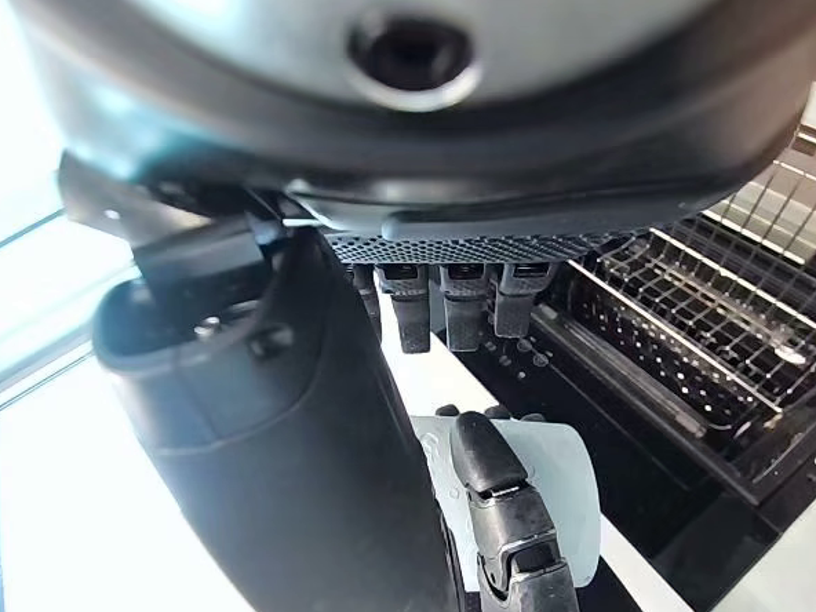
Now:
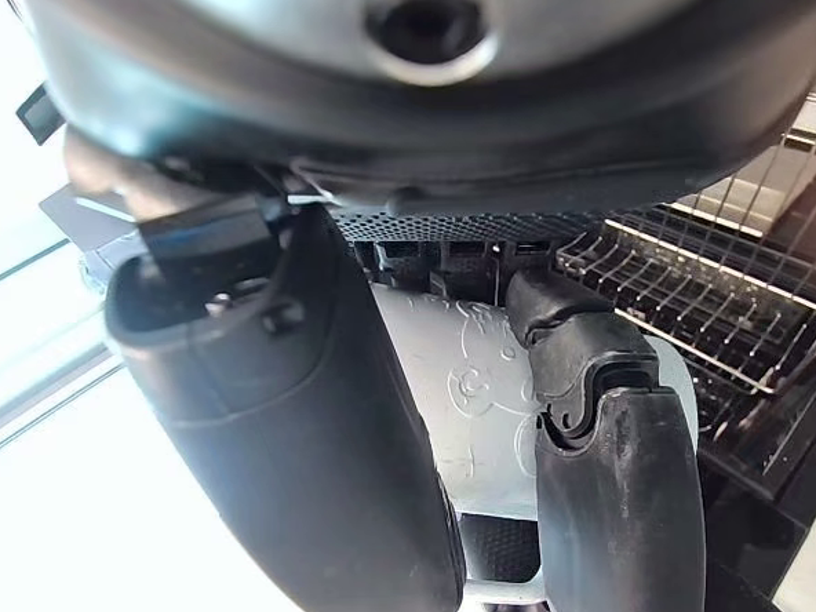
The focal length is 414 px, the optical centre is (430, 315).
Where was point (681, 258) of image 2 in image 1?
[721, 276]
